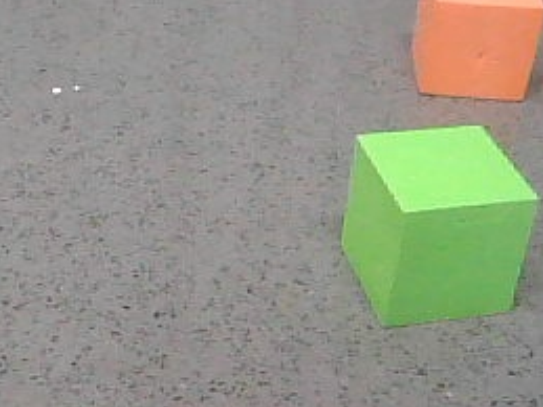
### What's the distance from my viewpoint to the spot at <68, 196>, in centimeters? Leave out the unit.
50.7

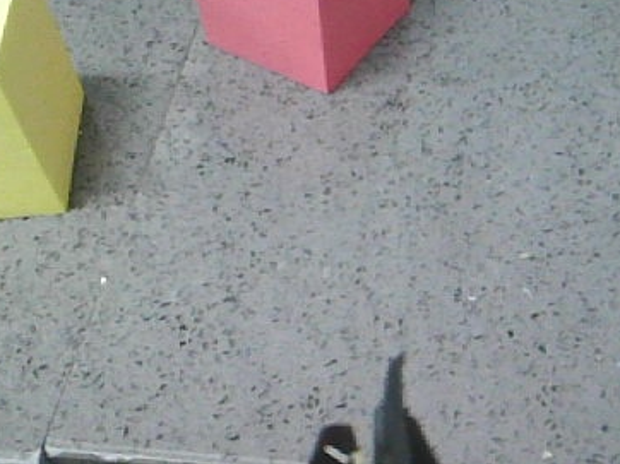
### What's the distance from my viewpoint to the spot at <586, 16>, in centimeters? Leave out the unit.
33.3

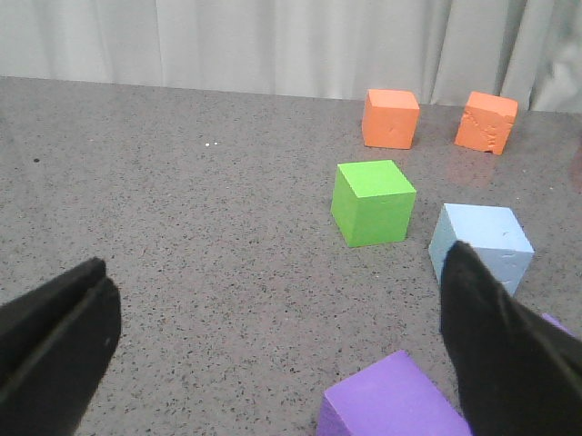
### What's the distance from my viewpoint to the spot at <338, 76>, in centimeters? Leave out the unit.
72.0

